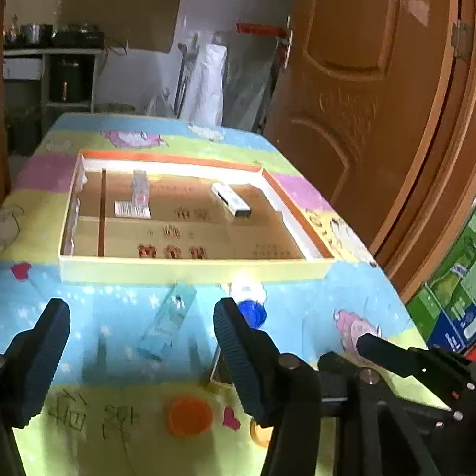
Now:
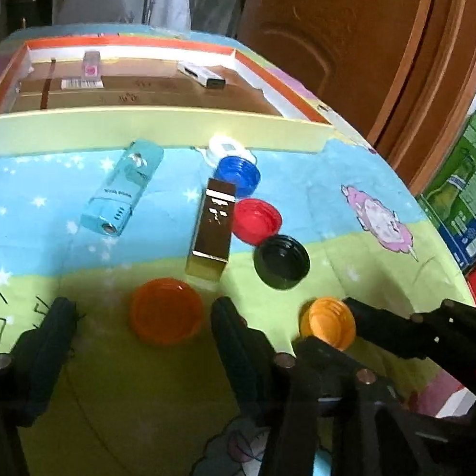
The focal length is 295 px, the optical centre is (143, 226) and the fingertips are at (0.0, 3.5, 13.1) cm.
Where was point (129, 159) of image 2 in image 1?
[172, 302]
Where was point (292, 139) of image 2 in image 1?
[299, 273]
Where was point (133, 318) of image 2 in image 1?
[169, 419]
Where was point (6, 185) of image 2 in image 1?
[78, 312]
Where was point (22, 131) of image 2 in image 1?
[89, 269]
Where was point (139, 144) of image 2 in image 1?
[179, 287]
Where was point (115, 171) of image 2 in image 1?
[162, 313]
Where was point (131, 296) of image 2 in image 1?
[169, 406]
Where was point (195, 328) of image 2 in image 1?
[208, 427]
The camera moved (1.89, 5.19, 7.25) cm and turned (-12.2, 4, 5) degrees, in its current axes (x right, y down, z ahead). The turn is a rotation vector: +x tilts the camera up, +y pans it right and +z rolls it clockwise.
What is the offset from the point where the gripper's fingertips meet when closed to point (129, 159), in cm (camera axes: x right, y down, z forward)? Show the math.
In image 1: (172, 302)
Lens distortion: small
With the camera's turn undone = (172, 302) rotated by (12.2, -4, -5) degrees = (154, 236)
Disparity in y = 236 - 159 = 77 px
Pixels from centre = 236 - 226 = 10 px
Depth = (focal length * move down - pixels from centre * move ahead) / disparity = (295 * 5.19 - 10 * 7.25) / 77 = (1531.05 - 72.5) / 77 = 1458.55 / 77 = 18.9 cm
Right of the camera = (x - centre x) * depth / focal length = (129 - 143) * 18.9 / 295 = -0.9 cm
Down from the camera = (y - centre y) * depth / focal length = (159 - 226) * 18.9 / 295 = -4.3 cm
From the fingertips = (right, down, depth) - fingertips = (-0.9, -4.3, 18.9) - (0.0, 3.5, 13.1) = (-0.9, -7.8, 5.8) cm
If I closed now, would that point be between the fingertips? no
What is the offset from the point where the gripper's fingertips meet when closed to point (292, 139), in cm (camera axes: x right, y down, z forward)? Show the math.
In image 1: (299, 273)
Lens distortion: too large to triangulate
Depth by eye ≈ 22.9 cm
Right of the camera ≈ 13.1 cm
Down from the camera ≈ -7.7 cm
From the fingertips = (right, down, depth) - fingertips = (13.1, -7.7, 22.9) - (0.0, 3.5, 13.1) = (13.1, -11.2, 9.8) cm
If I closed now, would that point be between the fingertips? no
